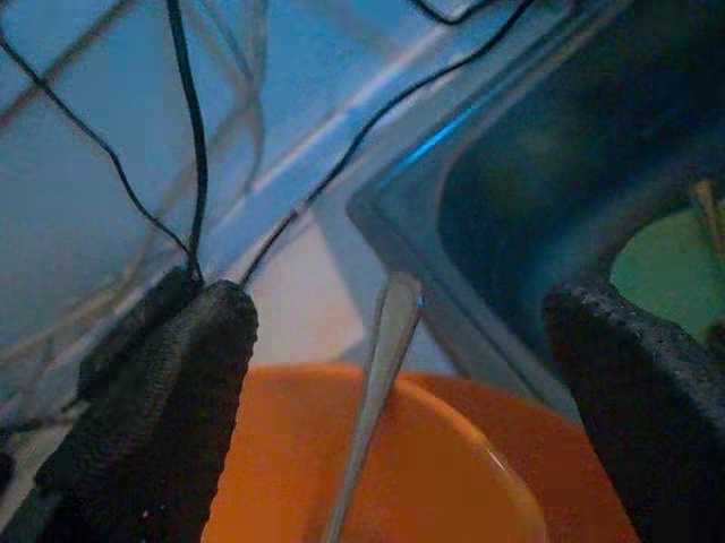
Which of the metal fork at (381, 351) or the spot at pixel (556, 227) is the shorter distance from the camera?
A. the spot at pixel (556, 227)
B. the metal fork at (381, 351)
B
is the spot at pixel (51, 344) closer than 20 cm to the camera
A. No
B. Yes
A
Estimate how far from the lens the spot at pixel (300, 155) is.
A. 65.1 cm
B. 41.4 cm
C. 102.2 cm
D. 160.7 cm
B
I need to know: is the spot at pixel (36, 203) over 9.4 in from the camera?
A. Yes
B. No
A
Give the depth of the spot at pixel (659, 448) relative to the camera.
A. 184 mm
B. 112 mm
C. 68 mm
C
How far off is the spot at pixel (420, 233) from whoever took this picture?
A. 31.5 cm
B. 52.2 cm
A
